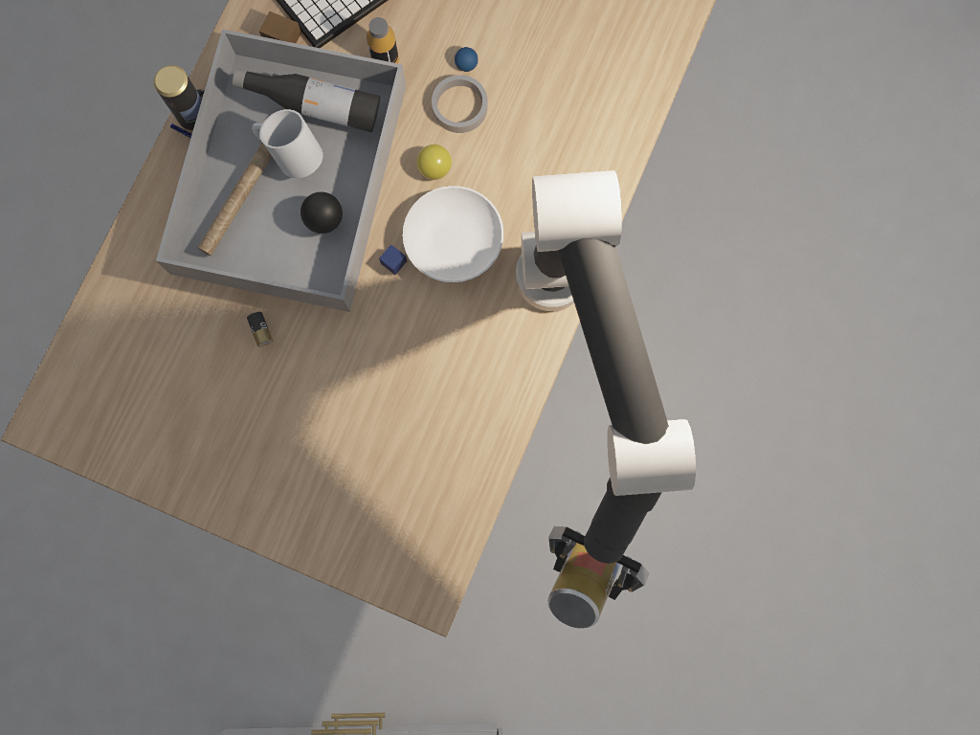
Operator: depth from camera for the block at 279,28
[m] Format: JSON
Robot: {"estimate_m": 1.78}
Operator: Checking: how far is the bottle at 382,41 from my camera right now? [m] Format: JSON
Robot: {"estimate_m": 1.71}
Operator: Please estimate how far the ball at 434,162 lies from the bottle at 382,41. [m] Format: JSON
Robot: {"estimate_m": 0.21}
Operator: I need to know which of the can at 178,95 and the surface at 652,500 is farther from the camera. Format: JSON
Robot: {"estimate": "can at 178,95"}
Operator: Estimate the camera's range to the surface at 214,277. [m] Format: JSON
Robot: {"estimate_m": 1.68}
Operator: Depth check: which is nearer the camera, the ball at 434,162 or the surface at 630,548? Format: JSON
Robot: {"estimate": "ball at 434,162"}
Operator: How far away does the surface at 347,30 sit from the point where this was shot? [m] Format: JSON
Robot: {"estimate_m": 1.81}
